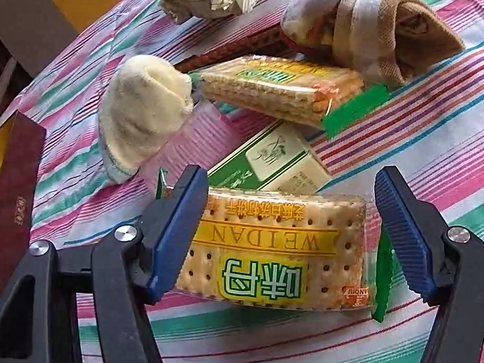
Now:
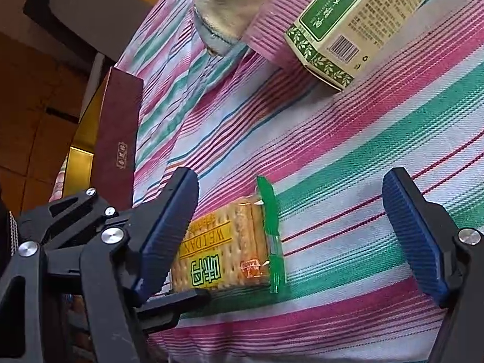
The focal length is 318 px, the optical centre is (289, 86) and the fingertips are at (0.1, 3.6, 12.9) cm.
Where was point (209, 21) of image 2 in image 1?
[112, 150]
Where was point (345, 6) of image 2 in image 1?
[241, 192]
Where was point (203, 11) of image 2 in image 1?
[106, 135]
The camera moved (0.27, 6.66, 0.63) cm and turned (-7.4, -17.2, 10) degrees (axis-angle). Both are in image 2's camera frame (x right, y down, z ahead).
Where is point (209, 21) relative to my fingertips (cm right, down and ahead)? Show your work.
In image 1: (112, 150)
Lens distortion: too large to triangulate
Estimated depth ≈ 18.3 cm
Right of the camera ≈ -4.8 cm
Down from the camera ≈ -3.9 cm
Offset = (right, down, depth) - fingertips = (-4.8, -3.9, 18.3) - (0.1, 3.6, 12.9) = (-4.9, -7.5, 5.4) cm
If I closed now, would that point be between the fingertips? no
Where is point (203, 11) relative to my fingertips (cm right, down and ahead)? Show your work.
In image 1: (106, 135)
Lens distortion: too large to triangulate
Estimated depth ≈ 18.8 cm
Right of the camera ≈ -5.4 cm
Down from the camera ≈ -4.7 cm
Offset = (right, down, depth) - fingertips = (-5.4, -4.7, 18.8) - (0.1, 3.6, 12.9) = (-5.5, -8.3, 5.9) cm
If I closed now, would that point be between the fingertips? no
